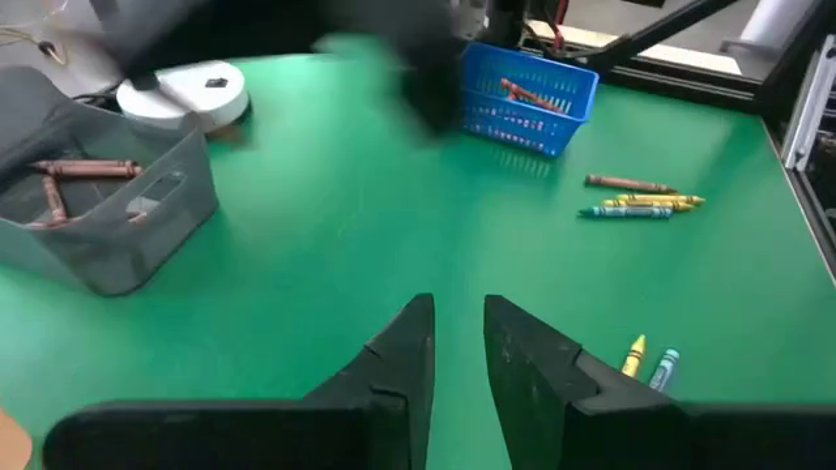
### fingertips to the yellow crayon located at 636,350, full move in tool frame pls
14.1 cm to the right, then 12.0 cm down, then 15.7 cm forward.

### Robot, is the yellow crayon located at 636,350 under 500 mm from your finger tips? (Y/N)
Y.

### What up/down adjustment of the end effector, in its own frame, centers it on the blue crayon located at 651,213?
5.7 cm down.

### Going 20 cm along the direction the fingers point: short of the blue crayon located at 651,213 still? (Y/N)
Y.

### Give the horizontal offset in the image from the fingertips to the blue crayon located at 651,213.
20.5 cm to the right.

